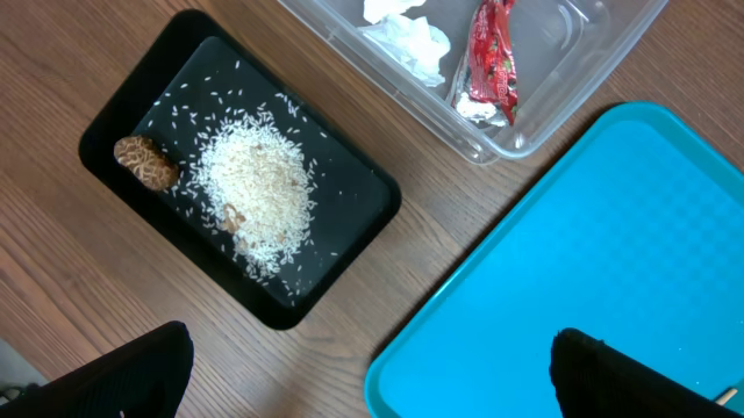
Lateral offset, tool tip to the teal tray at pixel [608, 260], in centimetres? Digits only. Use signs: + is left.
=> -23.6
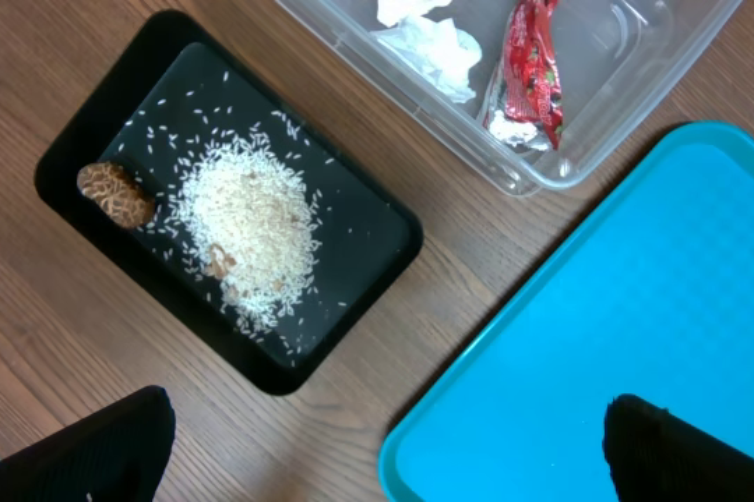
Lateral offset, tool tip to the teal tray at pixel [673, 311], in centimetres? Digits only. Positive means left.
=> -23.6
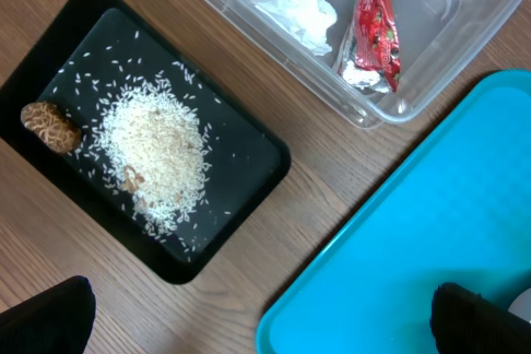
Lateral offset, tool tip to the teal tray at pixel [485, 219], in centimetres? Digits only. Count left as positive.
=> -23.6
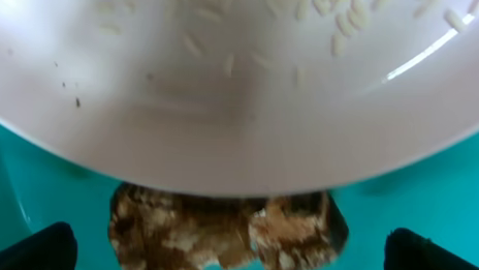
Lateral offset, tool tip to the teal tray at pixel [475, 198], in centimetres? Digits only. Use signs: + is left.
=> -7.9
